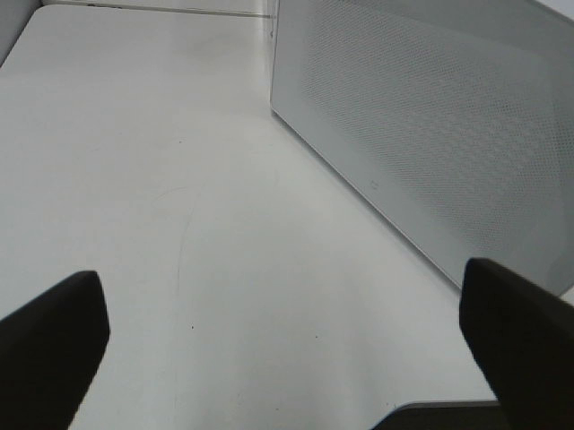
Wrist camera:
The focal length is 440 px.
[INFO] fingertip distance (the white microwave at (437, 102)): 25.9 centimeters
